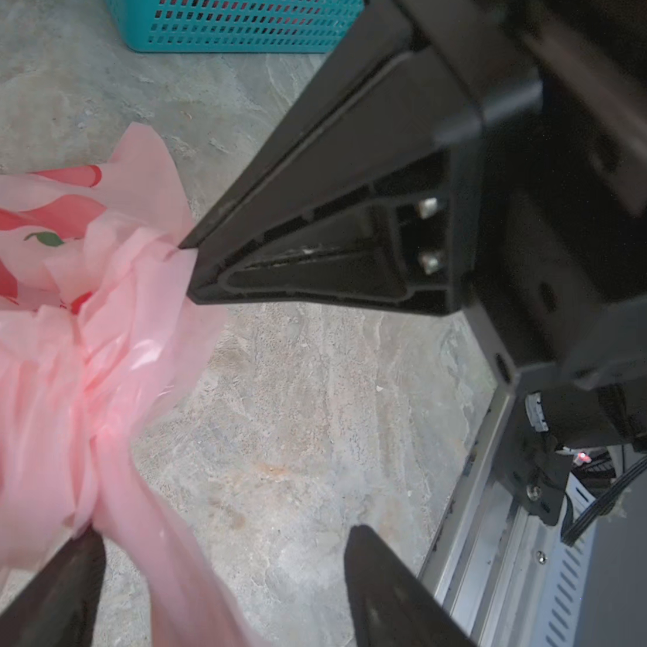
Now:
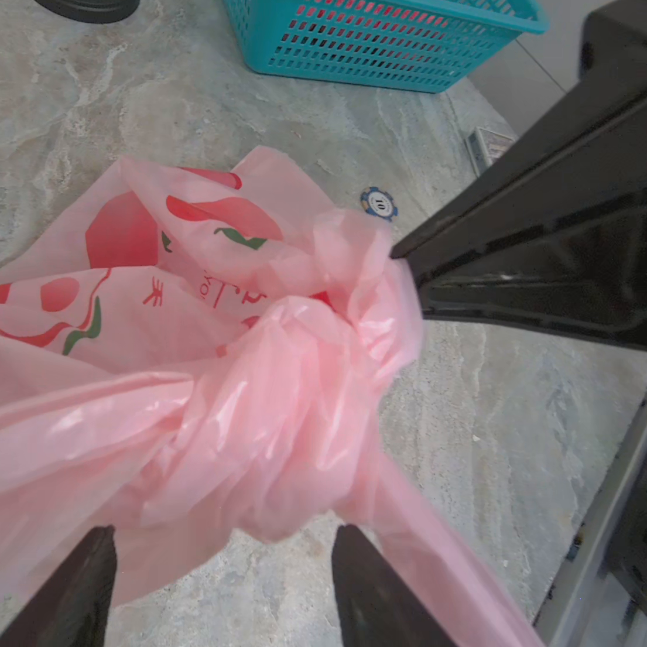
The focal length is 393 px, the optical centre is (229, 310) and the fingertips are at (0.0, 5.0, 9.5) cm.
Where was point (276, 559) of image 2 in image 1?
[202, 538]
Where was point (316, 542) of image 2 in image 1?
[238, 515]
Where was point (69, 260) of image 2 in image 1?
out of view
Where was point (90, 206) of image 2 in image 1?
out of view
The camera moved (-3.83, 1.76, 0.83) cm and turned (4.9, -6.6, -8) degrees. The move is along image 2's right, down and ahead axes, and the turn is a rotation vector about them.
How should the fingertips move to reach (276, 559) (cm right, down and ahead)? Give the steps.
Match in image 1: (202, 538)
Lens distortion: small
With the camera's turn undone = (202, 538) rotated by (-4.9, 6.6, 8) degrees = (212, 580)
Shift in x = 212 - 276 = -64 px
Pixels from centre = 212 - 229 = -17 px
Depth = (focal length * move right - pixels from centre * move ahead) / shift = (393 * (-3.83) - (-17) * 0.83) / (-64) = (-1505.19 - (-14.11)) / (-64) = -1491.08 / (-64) = 23.3 cm
Right of the camera ≈ 2.8 cm
Down from the camera ≈ 13.7 cm
From the fingertips = (right, down, depth) - fingertips = (2.8, 13.7, 23.3) - (0.0, 5.0, 9.5) = (2.8, 8.7, 13.8) cm
Between the fingers? no
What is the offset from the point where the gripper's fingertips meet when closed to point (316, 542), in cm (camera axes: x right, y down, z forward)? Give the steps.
Match in image 1: (238, 515)
Lens distortion: small
With the camera's turn undone = (238, 515) rotated by (-4.9, 6.6, 8) degrees = (252, 563)
Shift in x = 252 - 316 = -64 px
Pixels from centre = 252 - 229 = 23 px
Depth = (focal length * move right - pixels from centre * move ahead) / shift = (393 * (-3.83) - 23 * 0.83) / (-64) = (-1505.19 - 19.09) / (-64) = -1524.28 / (-64) = 23.8 cm
Right of the camera ≈ 5.3 cm
Down from the camera ≈ 13.1 cm
From the fingertips = (right, down, depth) - fingertips = (5.3, 13.1, 23.8) - (0.0, 5.0, 9.5) = (5.3, 8.1, 14.3) cm
Between the fingers? no
